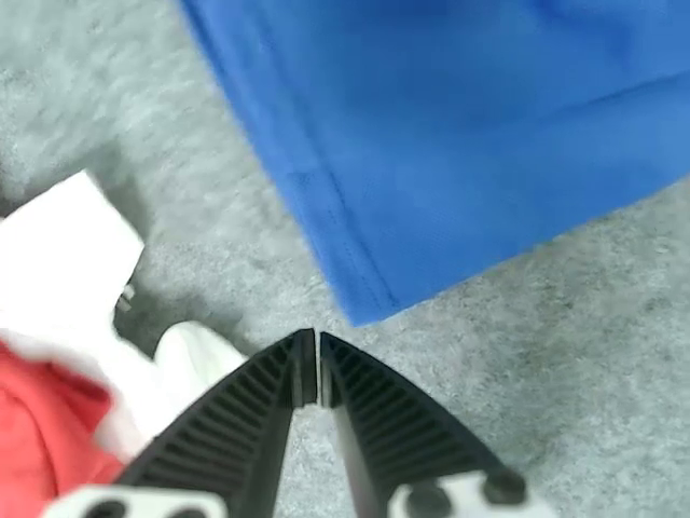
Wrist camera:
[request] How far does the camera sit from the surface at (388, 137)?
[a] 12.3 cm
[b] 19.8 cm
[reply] b
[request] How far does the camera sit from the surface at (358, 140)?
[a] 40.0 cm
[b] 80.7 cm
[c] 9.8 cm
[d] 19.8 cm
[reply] d
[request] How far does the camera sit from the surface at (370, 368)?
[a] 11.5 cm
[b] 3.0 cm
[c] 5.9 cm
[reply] a
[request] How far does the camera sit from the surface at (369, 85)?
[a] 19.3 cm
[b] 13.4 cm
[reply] a
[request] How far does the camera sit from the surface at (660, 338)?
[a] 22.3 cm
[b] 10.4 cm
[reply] a
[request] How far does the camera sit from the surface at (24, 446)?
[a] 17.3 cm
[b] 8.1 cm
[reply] a
